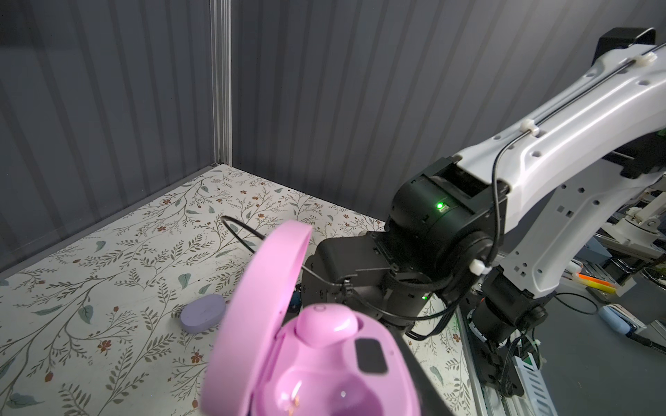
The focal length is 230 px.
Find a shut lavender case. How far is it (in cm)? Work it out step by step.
Position in the image: (202, 312)
Opposite edges: (196, 300), (210, 328)
Apparent span = sqrt((210 - 196)^2 + (328 - 300)^2) = 31 px
Real span: about 4.5 cm
Depth = focal length * real span / apparent span = 230 * 4.5 / 31 = 33.4 cm
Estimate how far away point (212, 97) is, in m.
0.675
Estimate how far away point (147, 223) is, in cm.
47.9
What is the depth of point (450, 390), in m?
0.360
